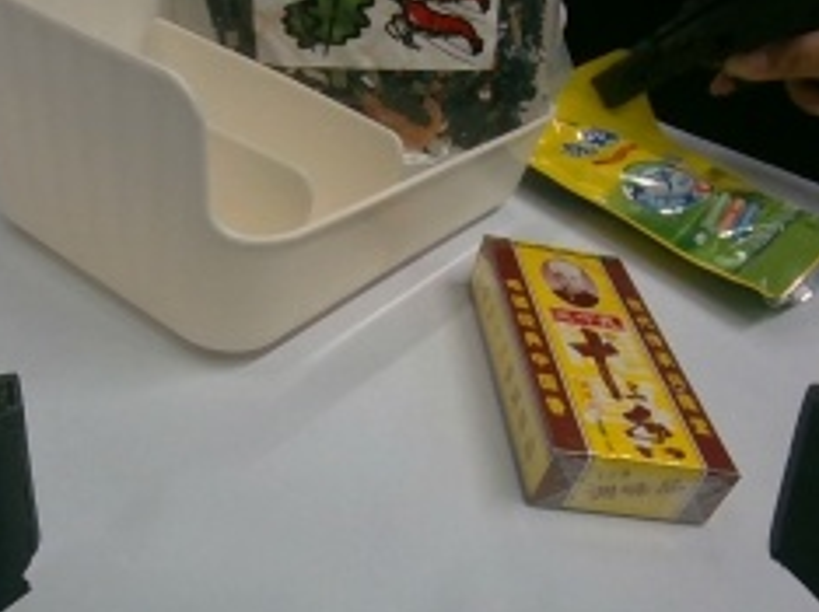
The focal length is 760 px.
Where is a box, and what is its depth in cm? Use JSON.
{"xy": [614, 438], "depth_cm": 21.9}
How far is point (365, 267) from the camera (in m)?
0.274
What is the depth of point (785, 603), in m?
0.216
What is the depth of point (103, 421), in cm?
22.0
